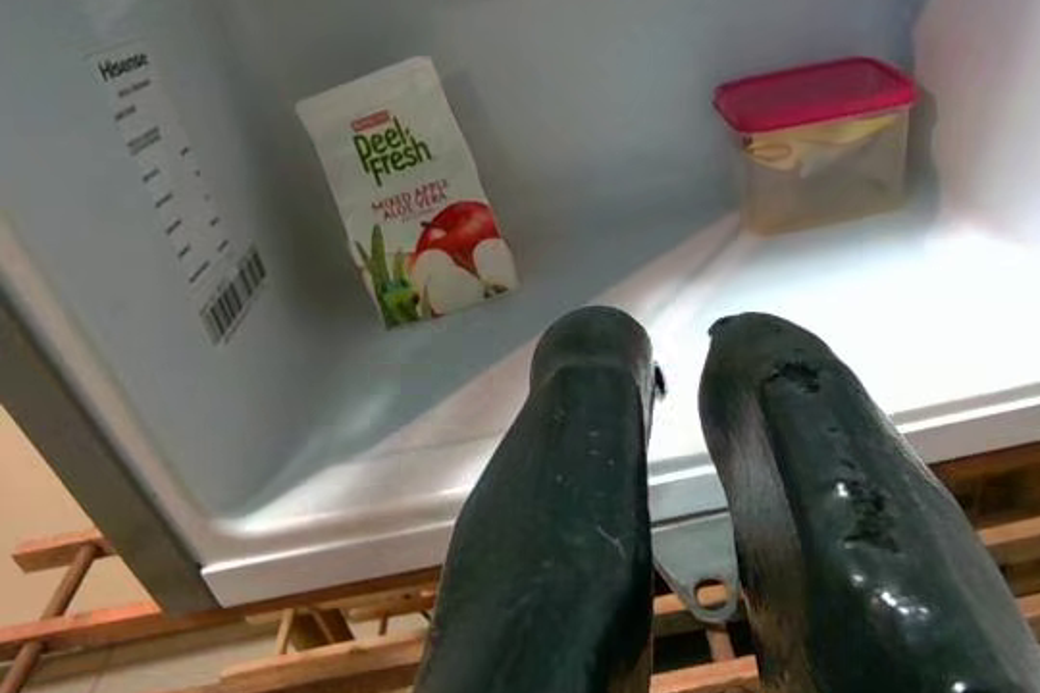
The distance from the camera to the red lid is 417 mm.
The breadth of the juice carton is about 70 mm.
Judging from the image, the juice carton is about 124 mm long.
